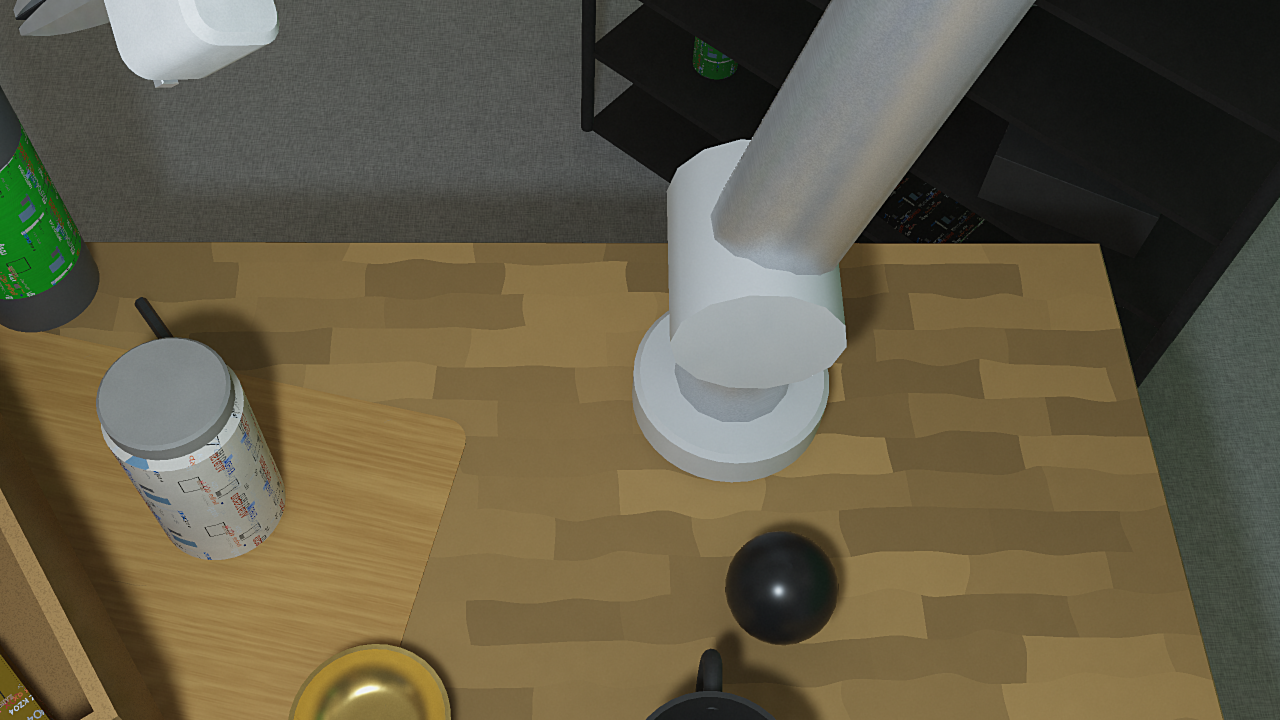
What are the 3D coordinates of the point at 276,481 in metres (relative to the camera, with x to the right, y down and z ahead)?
(-0.221, 0.074, 0.792)

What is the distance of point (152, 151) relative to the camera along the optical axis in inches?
73.78

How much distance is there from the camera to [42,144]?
1872 millimetres

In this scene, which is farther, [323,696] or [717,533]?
[717,533]

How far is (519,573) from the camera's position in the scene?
805 mm

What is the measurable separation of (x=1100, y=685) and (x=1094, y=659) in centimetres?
1.6

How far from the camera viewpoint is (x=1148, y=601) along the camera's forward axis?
81.4 centimetres

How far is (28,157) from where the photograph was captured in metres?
0.784

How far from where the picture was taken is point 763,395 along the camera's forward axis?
80.5 centimetres

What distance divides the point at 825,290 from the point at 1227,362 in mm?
1279

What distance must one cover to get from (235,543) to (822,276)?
0.383m

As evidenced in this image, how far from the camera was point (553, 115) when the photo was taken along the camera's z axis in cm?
194.2

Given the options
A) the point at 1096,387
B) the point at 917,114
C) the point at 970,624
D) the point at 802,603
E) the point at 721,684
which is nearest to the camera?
the point at 917,114

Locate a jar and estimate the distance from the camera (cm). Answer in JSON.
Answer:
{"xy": [191, 447], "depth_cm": 68.5}

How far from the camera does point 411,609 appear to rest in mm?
789

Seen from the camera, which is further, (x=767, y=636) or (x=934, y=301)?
(x=934, y=301)

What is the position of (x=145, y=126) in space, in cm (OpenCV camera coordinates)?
(-72.0, -34.0, 189.8)

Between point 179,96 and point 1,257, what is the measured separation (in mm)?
1203
